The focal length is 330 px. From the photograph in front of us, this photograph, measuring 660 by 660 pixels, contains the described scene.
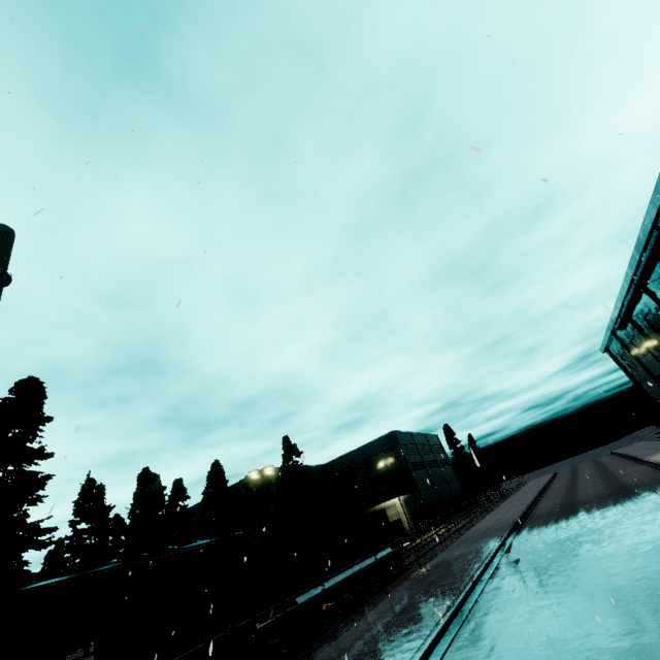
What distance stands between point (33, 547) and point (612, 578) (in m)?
25.8

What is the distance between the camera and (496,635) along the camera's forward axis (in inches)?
380

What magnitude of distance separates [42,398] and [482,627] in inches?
1017

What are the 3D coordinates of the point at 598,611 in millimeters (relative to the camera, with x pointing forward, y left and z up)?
(8898, -7244, -7578)

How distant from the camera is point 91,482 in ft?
129

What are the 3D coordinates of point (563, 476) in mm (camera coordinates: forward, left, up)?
(55750, -39461, -24826)

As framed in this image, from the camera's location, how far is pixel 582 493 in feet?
99.6

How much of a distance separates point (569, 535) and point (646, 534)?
4948 millimetres

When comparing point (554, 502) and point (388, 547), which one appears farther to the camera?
point (554, 502)

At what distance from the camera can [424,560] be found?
81.6 ft

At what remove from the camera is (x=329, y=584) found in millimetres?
17375

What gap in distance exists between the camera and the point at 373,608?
16.5 m

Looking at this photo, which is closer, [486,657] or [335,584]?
[486,657]

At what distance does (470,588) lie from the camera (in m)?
14.2

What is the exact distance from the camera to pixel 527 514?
1174 inches

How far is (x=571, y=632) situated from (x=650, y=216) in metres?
28.4

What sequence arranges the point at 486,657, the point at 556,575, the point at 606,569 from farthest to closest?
the point at 556,575, the point at 606,569, the point at 486,657

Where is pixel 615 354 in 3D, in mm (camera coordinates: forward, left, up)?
(55594, -48036, -4083)

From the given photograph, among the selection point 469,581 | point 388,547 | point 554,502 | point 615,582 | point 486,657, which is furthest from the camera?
point 554,502

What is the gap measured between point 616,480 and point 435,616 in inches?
1158

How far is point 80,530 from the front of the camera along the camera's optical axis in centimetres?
3669

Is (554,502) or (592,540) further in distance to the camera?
(554,502)

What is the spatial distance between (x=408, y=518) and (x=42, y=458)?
41422 millimetres
